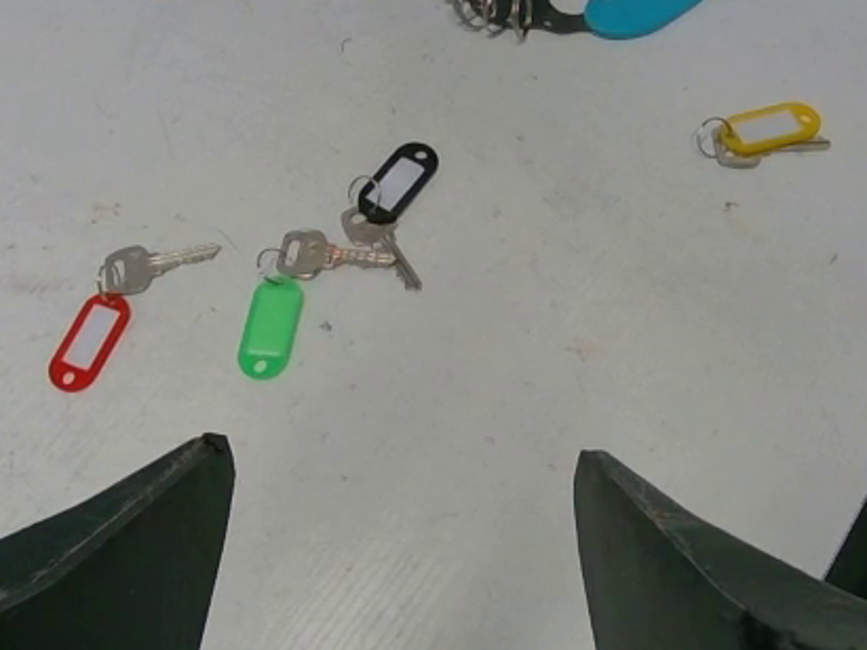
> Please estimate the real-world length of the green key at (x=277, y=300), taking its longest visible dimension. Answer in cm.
That's around 4.6 centimeters.
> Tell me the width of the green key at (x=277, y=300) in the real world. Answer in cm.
Looks like 2.2 centimeters.
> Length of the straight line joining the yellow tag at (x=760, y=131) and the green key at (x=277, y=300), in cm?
That's roughly 23.8 centimeters.
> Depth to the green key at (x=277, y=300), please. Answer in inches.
Looks like 14.4 inches.
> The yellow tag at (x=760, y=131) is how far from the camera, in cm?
Maybe 38.8 centimeters.
